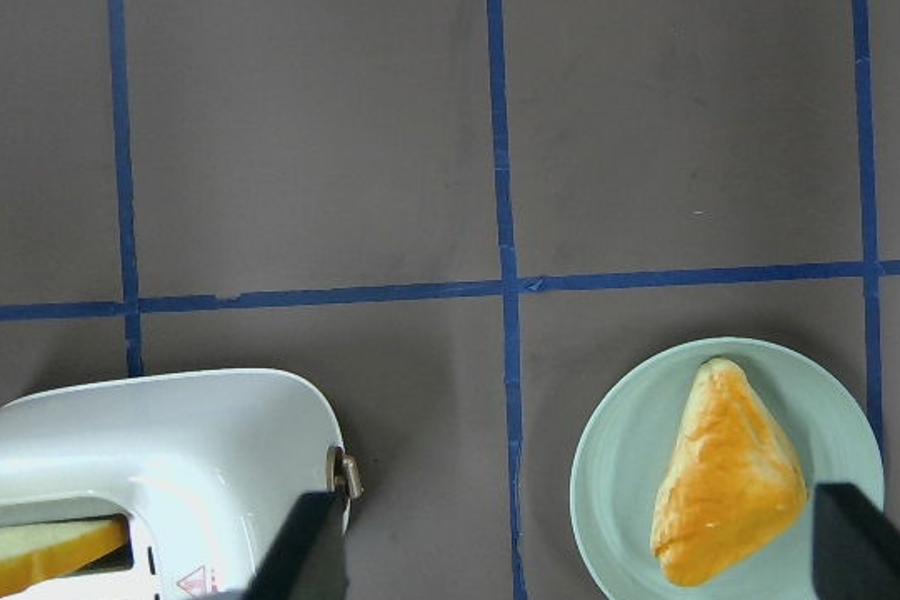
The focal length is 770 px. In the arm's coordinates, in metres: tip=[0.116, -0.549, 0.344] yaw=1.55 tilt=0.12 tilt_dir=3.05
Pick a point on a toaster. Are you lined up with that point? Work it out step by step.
Toaster: at (162, 439)
Going straight down, the gripper lands at: (532, 328)
Gap right in the picture: about -0.175 m
Gap up in the picture: about -0.033 m
Picture right, in the arm's axes = (cos(yaw), sin(yaw)) = (cos(1.55), sin(1.55)) = (0.021, 1.000)
Picture up, in the arm's axes = (-sin(yaw), cos(yaw)) = (-1.000, 0.021)
Move = gap right * picture right + gap up * picture up = -0.175 * (0.021, 1.000) + (-0.033) * (-1.000, 0.021) = (0.029, -0.176) m
New position = tip + move = (0.116, -0.549) + (0.029, -0.176) = (0.145, -0.725) m
Distance to move = sqrt(0.029^2 + (-0.176)^2) = 0.178 m
Lined up (within 0.02 m)? 0.178 >= 0.02, so no
